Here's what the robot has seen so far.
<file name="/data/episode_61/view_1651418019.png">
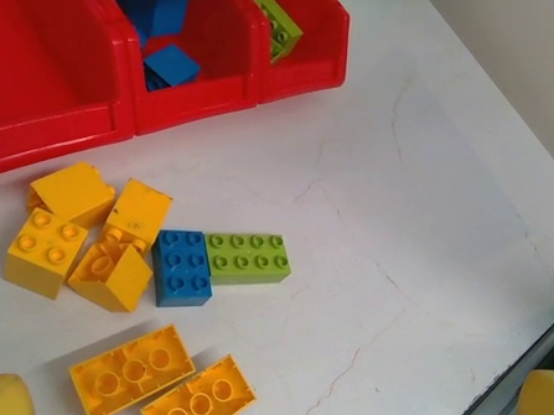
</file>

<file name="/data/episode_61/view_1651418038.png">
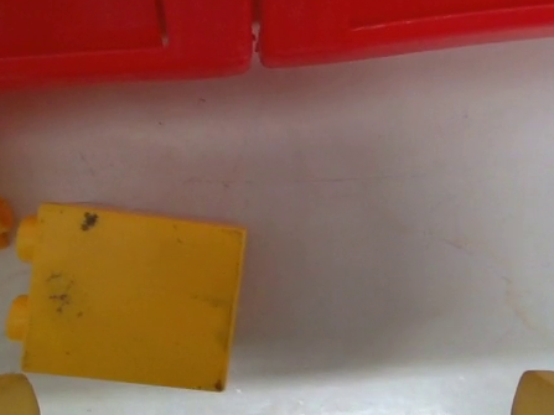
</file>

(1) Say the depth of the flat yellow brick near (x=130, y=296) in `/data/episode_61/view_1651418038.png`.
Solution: 9.1cm
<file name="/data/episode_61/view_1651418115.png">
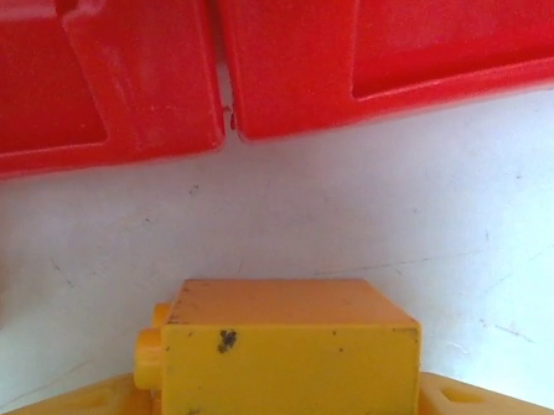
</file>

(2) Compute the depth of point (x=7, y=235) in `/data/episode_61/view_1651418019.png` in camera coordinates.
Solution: 28.8cm
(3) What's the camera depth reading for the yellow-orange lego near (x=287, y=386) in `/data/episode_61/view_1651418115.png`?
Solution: 7.0cm
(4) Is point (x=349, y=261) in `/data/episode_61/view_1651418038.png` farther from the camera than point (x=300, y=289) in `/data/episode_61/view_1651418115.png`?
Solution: yep
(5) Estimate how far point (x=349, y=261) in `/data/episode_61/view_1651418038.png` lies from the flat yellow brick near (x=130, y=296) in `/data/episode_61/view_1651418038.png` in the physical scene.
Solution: 5.9cm
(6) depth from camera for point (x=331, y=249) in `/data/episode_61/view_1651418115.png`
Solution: 10.3cm
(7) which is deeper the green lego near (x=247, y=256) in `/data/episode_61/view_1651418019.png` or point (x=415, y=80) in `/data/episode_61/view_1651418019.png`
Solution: point (x=415, y=80) in `/data/episode_61/view_1651418019.png`
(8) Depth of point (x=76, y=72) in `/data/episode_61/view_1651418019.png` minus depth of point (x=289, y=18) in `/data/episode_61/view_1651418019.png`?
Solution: -15.3cm
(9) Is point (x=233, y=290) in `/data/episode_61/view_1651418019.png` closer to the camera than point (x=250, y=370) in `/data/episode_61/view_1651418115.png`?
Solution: nope
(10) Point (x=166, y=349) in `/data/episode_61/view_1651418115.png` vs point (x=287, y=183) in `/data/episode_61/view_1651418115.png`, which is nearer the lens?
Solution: point (x=166, y=349) in `/data/episode_61/view_1651418115.png`
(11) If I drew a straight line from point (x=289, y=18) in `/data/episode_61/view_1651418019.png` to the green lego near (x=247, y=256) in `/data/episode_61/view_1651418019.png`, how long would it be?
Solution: 28.1cm
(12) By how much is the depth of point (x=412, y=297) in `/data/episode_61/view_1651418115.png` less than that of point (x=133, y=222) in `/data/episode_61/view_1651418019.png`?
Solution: 19.3cm
